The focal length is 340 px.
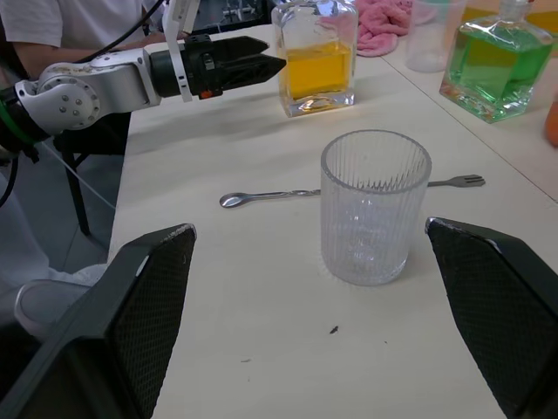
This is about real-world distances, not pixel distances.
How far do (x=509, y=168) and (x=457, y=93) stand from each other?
129 mm

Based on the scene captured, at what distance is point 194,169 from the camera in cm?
37.2

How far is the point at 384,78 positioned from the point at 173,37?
0.30 meters

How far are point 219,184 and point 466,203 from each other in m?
0.24

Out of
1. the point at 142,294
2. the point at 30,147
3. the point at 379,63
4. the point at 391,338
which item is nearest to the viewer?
the point at 142,294

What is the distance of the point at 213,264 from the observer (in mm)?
278

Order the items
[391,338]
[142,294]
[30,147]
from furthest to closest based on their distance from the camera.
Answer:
[30,147] > [391,338] > [142,294]

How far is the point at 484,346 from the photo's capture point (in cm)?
7.7

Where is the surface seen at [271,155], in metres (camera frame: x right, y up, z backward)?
(-0.009, 0.056, -0.380)

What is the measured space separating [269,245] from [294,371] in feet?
0.34

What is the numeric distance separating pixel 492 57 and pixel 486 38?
21mm

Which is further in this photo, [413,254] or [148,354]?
[413,254]

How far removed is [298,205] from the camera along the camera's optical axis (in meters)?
0.32

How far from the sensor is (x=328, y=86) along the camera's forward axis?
0.42 m

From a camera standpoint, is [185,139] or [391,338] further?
[185,139]

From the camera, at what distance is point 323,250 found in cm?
26.6

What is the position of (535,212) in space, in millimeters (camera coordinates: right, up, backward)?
(222, -5, -292)

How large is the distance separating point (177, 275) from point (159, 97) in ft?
1.11

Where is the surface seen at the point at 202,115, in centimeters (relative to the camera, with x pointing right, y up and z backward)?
(-10.3, 12.1, -45.4)

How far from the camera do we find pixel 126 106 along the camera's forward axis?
36.1 cm

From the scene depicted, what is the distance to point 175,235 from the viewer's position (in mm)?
84

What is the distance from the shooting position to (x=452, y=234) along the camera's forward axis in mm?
90
